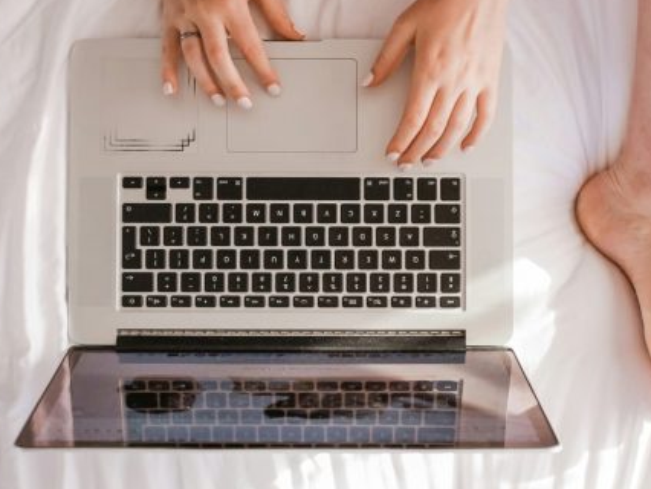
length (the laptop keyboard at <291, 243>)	270mm
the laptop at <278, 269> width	361mm
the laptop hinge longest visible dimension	277mm
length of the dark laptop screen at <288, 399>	379mm
